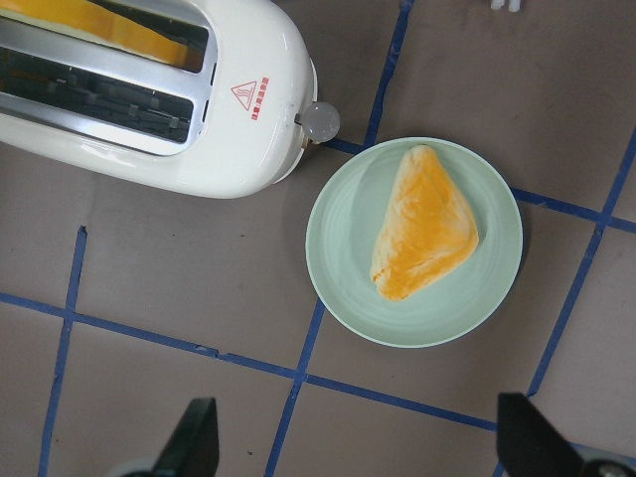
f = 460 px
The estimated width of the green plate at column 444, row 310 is 19.9 cm.
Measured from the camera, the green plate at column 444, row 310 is 45.0 cm away.
